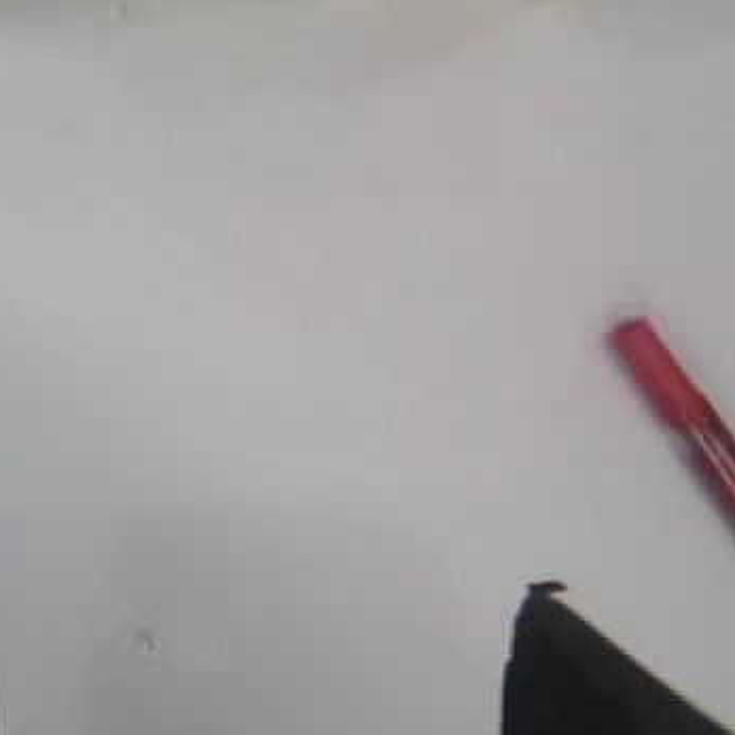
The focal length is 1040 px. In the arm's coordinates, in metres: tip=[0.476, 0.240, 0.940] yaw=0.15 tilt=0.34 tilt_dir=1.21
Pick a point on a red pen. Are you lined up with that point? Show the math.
Red pen: at (716, 454)
Spot straight below the gripper: (131, 468)
Gap right in the picture ≈ 0.175 m
Gap up in the picture ≈ 0.004 m
Picture right, in the arm's axes = (cos(yaw), sin(yaw)) = (cos(0.15), sin(0.15)) = (0.989, 0.149)
Picture up, in the arm's axes = (-sin(yaw), cos(yaw)) = (-0.149, 0.989)
Move = gap right · picture right + gap up · picture up = 0.175 · (0.989, 0.149) + 0.004 · (-0.149, 0.989) = (0.172, 0.030) m
Goal = tip + move = (0.476, 0.240) + (0.172, 0.030) = (0.648, 0.270) m
Distance to move = √(0.172² + 0.030²) = 0.175 m
Lined up (within 0.02 m)? 0.175 ≥ 0.02, so no
